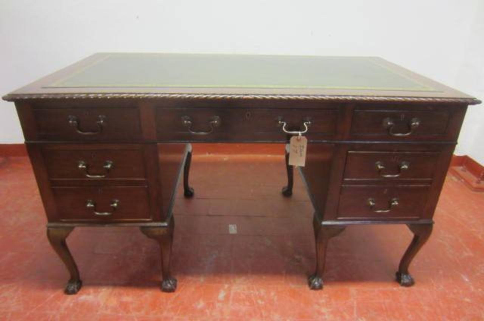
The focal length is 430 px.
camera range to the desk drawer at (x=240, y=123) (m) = 1.37
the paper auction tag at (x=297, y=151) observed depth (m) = 1.38
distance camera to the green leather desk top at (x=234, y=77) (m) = 1.49
